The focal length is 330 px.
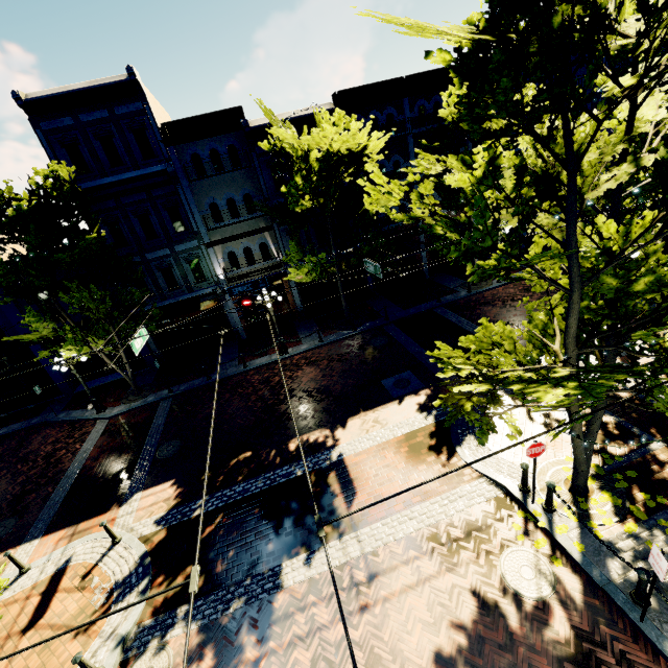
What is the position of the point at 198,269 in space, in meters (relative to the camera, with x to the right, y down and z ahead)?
(-8.03, -3.81, 19.84)

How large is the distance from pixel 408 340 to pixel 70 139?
1914 cm

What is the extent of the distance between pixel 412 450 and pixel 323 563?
4125mm

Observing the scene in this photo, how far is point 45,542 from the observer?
35.0 feet

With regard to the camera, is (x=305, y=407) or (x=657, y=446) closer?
(x=657, y=446)

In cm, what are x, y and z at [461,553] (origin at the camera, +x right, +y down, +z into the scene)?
(291, 500, 759)

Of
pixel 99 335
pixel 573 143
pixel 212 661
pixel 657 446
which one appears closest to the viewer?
pixel 573 143

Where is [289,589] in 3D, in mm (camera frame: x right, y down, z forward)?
(-1032, 5936, 7770)

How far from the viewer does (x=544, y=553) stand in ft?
23.7

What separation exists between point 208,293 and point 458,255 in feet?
60.2

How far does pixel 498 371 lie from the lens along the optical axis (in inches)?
243

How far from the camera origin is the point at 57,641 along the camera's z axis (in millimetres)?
7832

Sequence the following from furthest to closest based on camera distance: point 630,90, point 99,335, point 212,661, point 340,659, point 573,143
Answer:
point 99,335, point 212,661, point 340,659, point 573,143, point 630,90

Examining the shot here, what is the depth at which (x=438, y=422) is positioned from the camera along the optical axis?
11.3 m

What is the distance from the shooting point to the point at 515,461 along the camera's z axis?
30.4 ft

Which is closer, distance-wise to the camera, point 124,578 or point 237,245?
point 124,578

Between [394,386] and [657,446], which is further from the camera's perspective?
[394,386]

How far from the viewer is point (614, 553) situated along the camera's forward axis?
6316 millimetres

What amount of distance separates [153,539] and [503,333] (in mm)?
11284

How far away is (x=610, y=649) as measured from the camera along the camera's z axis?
18.8 ft

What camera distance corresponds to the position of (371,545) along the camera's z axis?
822 cm

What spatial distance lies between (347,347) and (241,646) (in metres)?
12.5

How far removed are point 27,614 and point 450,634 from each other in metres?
10.4
